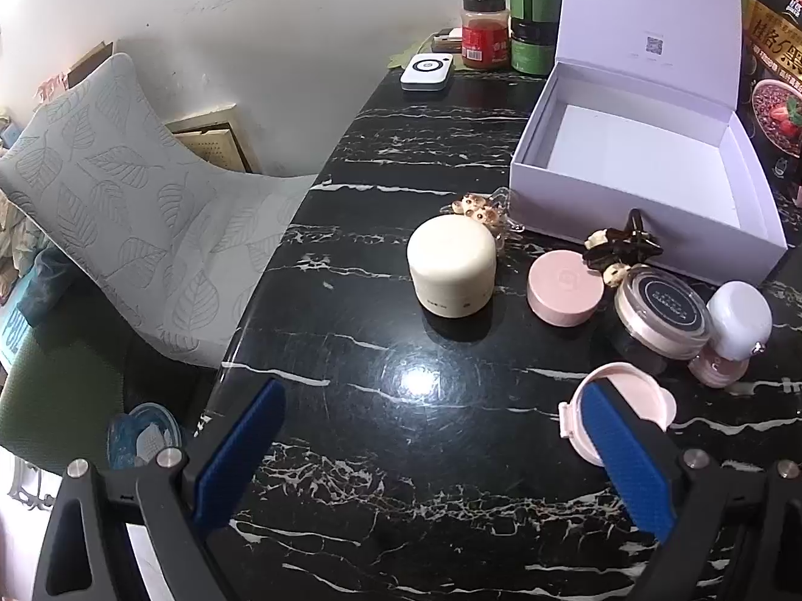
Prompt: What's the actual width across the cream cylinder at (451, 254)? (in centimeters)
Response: ~5.0cm

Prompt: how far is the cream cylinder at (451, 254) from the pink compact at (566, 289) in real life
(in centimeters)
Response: ~7.6cm

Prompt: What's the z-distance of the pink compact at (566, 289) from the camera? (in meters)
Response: ~0.223m

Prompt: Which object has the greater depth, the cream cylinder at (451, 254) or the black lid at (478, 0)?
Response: the black lid

